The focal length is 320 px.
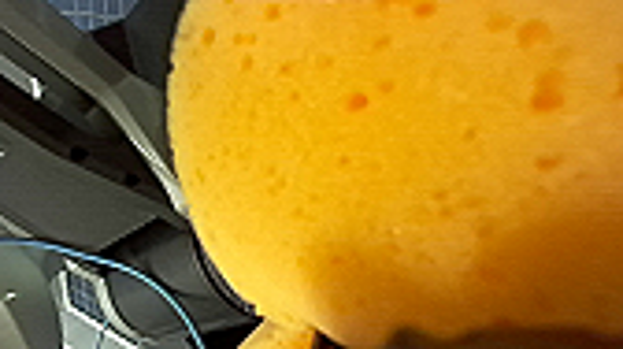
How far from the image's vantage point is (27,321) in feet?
1.536

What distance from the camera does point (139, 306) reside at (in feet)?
0.831

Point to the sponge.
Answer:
(398, 161)

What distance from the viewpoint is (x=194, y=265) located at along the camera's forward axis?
0.213 m

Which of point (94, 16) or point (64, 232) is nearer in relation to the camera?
point (64, 232)

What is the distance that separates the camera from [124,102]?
0.202 metres

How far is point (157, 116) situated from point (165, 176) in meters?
0.043

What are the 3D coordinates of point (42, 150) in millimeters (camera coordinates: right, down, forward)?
(-139, -14, 172)

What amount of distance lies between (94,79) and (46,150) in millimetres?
53

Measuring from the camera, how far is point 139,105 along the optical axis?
207mm

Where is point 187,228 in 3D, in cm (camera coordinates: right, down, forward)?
(-7.5, 3.3, 21.2)

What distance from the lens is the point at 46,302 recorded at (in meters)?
0.518

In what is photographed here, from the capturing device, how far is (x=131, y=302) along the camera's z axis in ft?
0.837

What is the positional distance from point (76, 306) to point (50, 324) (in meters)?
0.874

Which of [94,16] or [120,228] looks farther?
[94,16]

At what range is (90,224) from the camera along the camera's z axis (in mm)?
221

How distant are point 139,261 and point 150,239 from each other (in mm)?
21

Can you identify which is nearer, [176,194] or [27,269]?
[176,194]
